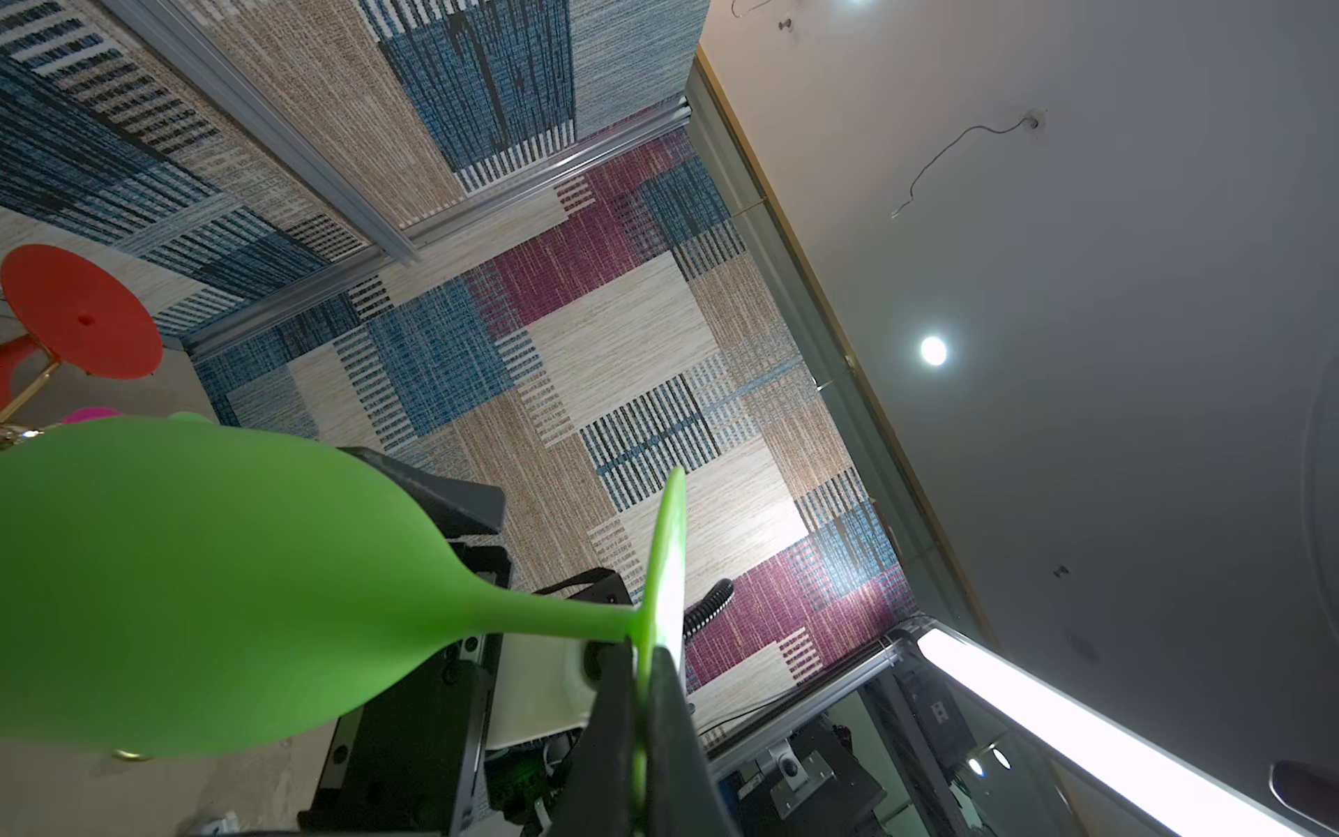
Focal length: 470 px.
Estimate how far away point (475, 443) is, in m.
0.84
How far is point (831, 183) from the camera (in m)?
2.19
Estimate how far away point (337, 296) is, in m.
0.83
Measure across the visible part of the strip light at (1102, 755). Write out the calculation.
Real size ≈ 6.4 cm
Edge pixels: (1091, 775), (1119, 726)
Size in the image = √((1119 - 1091)² + (775 - 726)²) = 56 px
